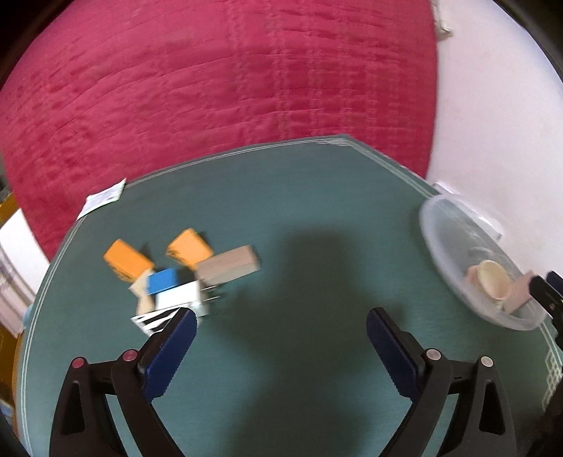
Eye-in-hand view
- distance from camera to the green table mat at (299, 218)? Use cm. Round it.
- 28 cm from the camera.
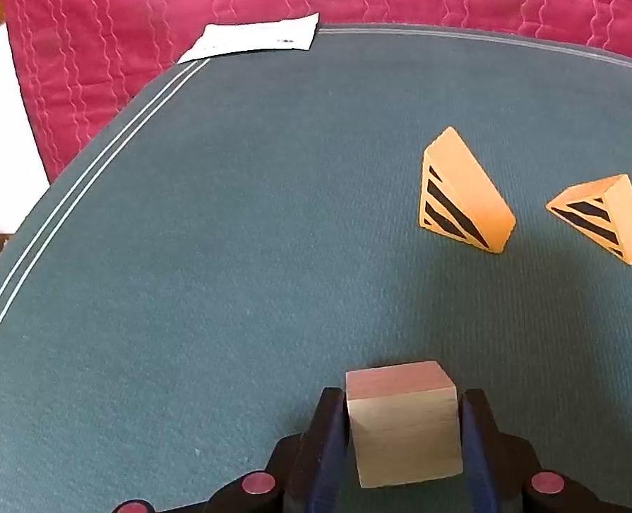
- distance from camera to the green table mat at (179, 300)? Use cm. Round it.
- 19 cm from the camera.
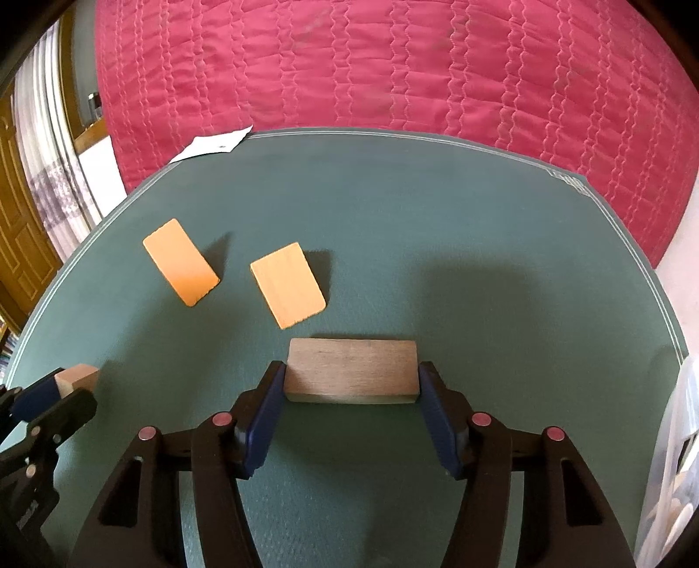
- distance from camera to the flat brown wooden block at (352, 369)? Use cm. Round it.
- 12 cm from the camera.
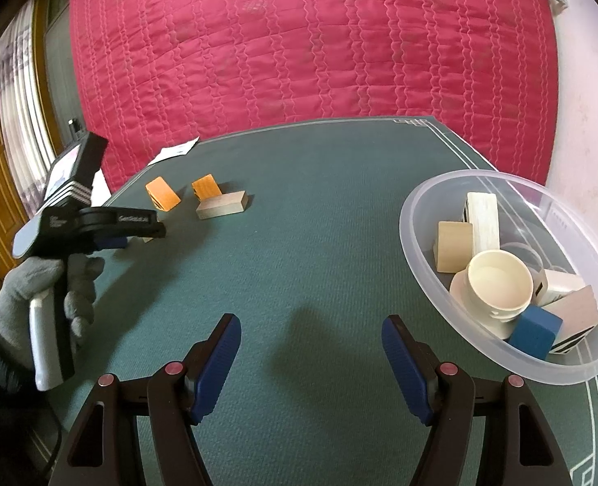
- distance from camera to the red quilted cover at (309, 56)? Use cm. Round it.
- 51 cm from the camera.
